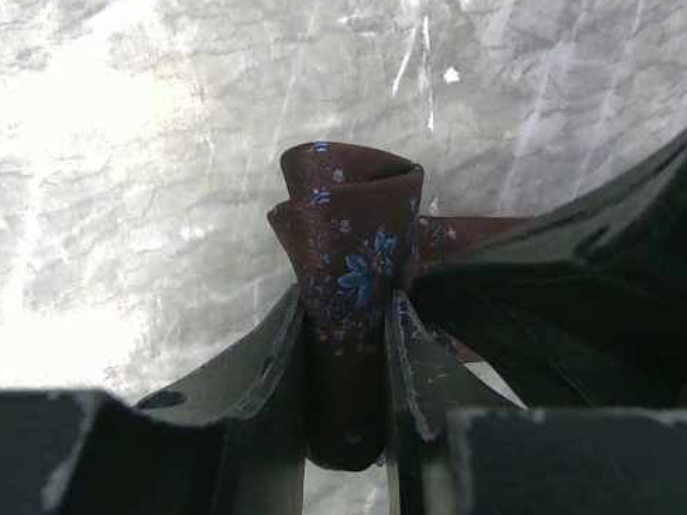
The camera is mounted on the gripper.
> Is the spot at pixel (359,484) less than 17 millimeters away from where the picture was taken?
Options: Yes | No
No
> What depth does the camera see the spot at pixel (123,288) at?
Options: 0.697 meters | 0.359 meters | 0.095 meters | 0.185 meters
0.185 meters
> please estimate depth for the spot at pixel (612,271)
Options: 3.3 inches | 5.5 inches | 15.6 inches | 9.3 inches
3.3 inches
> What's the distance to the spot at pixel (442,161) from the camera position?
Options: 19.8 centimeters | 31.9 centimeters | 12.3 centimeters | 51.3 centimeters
19.8 centimeters
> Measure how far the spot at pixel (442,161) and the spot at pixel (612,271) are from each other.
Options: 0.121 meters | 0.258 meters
0.121 meters
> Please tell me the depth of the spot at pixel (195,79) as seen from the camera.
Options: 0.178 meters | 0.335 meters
0.178 meters
